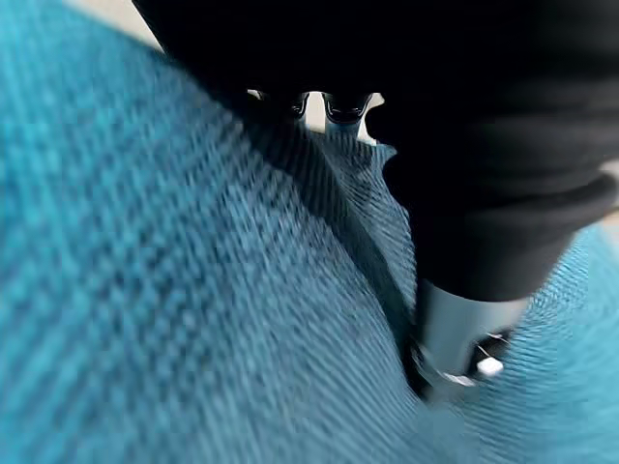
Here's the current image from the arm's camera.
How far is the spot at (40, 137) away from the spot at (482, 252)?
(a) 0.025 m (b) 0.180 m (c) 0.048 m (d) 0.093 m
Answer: d
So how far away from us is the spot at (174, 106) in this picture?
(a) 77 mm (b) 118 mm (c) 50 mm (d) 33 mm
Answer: a
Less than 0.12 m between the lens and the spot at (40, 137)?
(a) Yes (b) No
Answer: a
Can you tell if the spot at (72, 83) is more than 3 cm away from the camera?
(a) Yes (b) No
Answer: a
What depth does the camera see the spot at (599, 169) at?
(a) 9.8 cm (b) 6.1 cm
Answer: b
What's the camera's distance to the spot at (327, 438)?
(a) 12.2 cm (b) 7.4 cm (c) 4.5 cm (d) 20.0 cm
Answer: b
